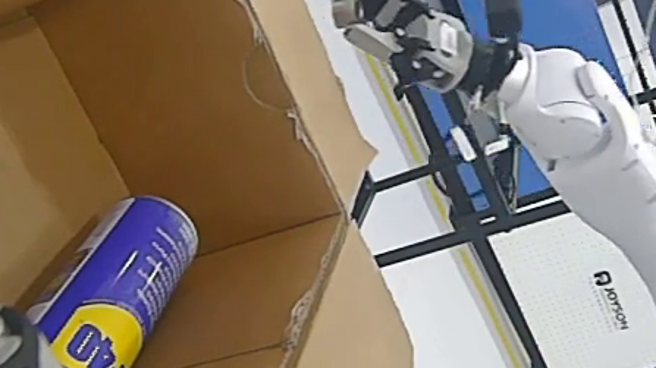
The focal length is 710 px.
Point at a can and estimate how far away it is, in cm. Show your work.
Pixel: (125, 271)
Edge pixels: (70, 267), (157, 321)
Size in the image = sqrt((157 - 70)**2 + (321 - 267)**2) = 102 px
Actual size ~ 5.7 cm
Depth = focal length * actual size / size in the image = 710 * 5.7 / 102 = 39.7 cm
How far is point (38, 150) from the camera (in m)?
0.447
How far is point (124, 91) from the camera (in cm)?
49.1
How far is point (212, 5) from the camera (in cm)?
45.8
